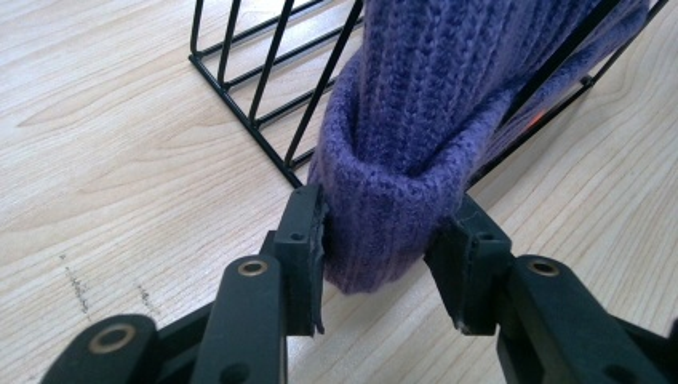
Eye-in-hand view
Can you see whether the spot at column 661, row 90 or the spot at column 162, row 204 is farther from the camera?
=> The spot at column 661, row 90.
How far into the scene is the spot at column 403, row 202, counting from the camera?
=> 3.0 inches.
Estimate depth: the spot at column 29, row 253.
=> 5.9 inches.
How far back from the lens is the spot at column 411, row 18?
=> 2.5 inches.
